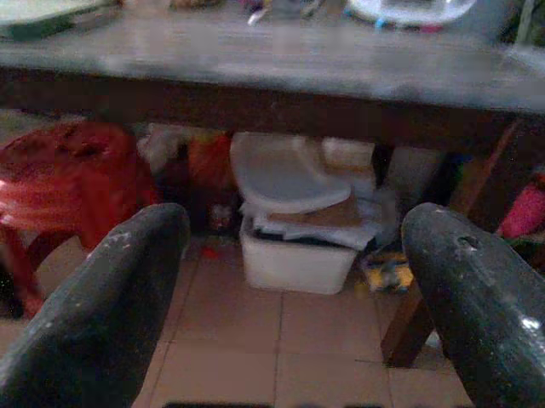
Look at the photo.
[INFO] nearest to cam (the spot at (310, 105)|the spot at (34, 267)): the spot at (310, 105)
[INFO] dist the spot at (334, 76) to the spot at (381, 99): 6 centimetres
[INFO] lens-to-spot at (382, 115) distance: 45 centimetres
[INFO] the spot at (381, 99) depth value: 42 centimetres
